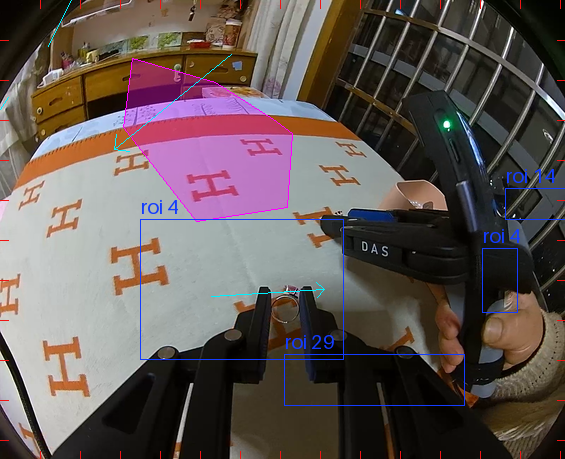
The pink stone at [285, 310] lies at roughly 152mm from the camera.
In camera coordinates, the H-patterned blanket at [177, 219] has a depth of 175mm.
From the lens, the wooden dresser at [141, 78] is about 600mm away.
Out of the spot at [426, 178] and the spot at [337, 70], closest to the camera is the spot at [426, 178].
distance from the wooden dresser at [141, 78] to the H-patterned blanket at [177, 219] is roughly 963mm
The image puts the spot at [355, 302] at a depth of 170mm.
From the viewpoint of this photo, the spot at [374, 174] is 319mm away.
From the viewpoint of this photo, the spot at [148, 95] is 697mm away.
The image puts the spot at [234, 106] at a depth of 364mm.
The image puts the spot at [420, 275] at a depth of 92mm.
